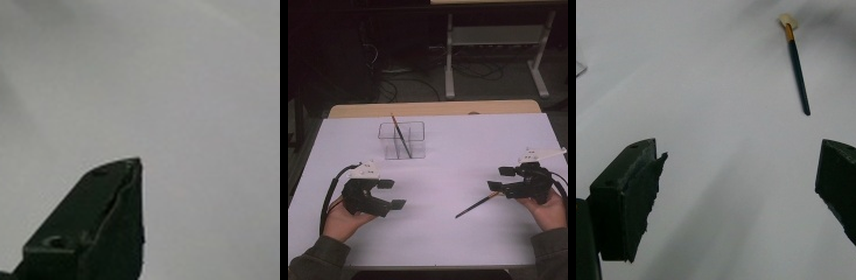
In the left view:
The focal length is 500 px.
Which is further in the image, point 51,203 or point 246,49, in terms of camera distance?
point 246,49

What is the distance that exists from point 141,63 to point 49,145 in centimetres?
7.0

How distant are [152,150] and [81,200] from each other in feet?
0.532

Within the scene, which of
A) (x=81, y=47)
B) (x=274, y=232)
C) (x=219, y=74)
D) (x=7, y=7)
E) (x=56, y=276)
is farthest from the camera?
(x=7, y=7)

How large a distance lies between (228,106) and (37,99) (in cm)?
11.3

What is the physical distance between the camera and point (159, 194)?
0.746 ft

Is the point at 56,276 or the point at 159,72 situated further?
the point at 159,72

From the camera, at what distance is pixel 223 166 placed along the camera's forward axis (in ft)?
0.739

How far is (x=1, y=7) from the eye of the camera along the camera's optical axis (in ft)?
1.251

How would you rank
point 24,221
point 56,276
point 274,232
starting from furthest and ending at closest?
point 24,221
point 274,232
point 56,276

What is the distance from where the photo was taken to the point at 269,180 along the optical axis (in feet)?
0.695

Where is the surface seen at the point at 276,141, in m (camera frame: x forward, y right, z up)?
(0.224, 0.063, 0.000)

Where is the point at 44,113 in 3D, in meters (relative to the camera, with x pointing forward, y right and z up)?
(0.290, -0.051, 0.014)

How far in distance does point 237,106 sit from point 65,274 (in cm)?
18.9

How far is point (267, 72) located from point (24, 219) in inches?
5.49

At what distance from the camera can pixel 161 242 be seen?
0.211m

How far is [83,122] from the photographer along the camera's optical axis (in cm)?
27.5

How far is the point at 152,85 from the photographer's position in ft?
0.906

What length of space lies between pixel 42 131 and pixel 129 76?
0.056m

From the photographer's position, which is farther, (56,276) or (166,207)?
(166,207)

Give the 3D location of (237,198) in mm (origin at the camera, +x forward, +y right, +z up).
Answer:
(211, 42, -25)

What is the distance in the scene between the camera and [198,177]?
226 mm

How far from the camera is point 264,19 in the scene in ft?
0.928
